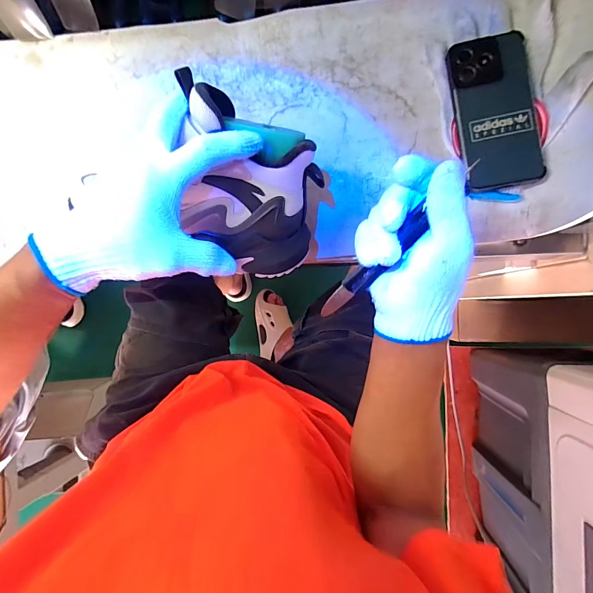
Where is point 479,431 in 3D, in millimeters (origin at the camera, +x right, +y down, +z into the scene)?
(501, 370, 940)

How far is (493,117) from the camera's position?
37.1cm

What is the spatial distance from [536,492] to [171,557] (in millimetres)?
729

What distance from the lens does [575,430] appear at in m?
0.56

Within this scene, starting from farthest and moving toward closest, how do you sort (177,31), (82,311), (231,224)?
(82,311), (177,31), (231,224)

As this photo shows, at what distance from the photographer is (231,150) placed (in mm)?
281

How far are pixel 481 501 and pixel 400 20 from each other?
3.723 feet

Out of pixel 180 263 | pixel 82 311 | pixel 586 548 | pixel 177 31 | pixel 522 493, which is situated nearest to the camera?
pixel 180 263

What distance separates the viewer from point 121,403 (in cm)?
49.5

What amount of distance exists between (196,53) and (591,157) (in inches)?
17.45

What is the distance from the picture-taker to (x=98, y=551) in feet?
0.72

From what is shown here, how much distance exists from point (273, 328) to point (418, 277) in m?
0.79

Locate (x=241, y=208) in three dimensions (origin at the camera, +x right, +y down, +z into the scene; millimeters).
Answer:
(-51, -82, 318)

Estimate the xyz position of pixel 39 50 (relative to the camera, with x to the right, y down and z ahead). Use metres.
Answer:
(-0.322, -0.309, 0.432)

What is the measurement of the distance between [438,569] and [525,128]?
0.42 metres

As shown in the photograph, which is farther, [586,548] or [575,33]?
[586,548]

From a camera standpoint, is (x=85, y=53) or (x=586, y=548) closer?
(x=85, y=53)

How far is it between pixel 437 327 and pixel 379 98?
27.8 centimetres

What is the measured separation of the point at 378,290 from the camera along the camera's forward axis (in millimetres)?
320

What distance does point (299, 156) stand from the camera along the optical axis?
305 millimetres

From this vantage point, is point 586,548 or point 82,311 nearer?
point 586,548

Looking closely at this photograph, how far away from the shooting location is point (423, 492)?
1.153 ft

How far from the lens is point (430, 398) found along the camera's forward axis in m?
0.34
